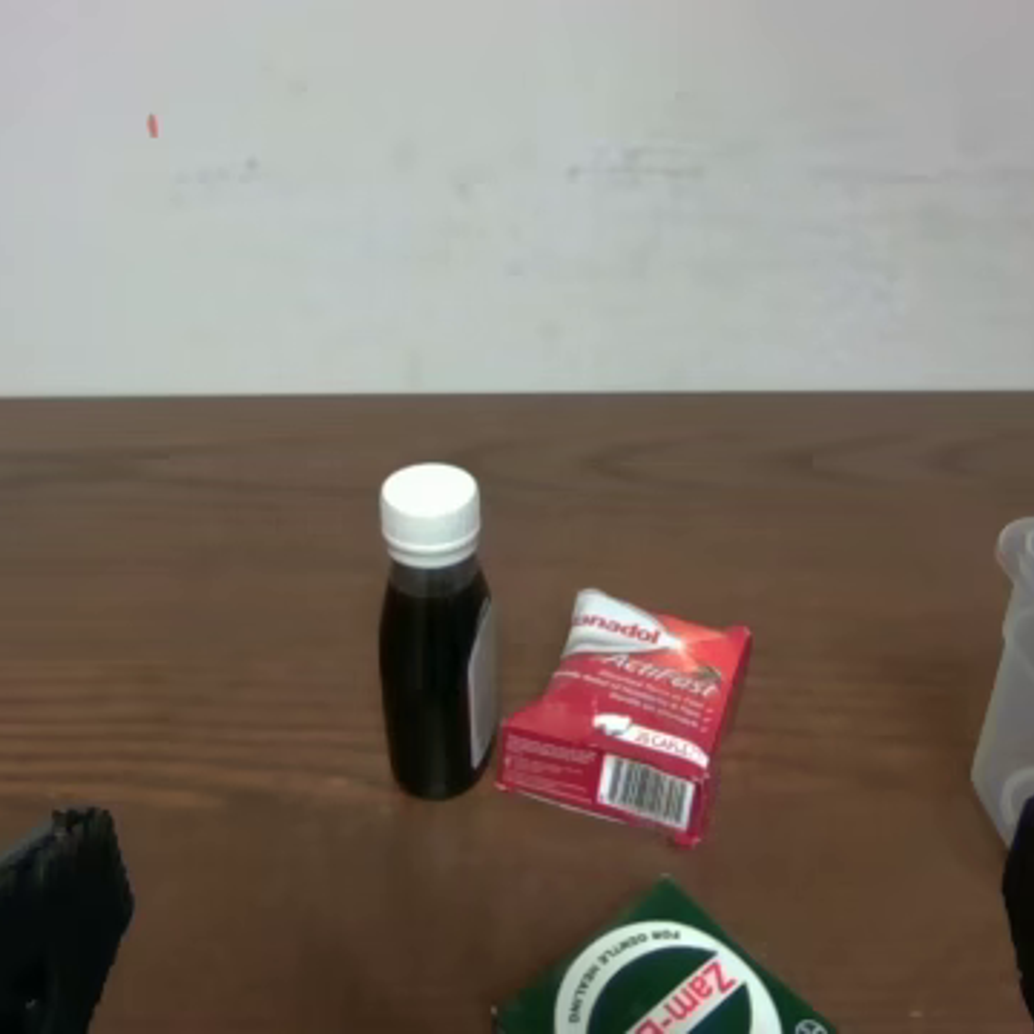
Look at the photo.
- Before the grasp: does the bottle at pixel <438, 659> fit within a 8 centimetres grip aperture?
- Yes.
- camera to the bottle at pixel <438, 659> distance pls
- 29.1 centimetres.
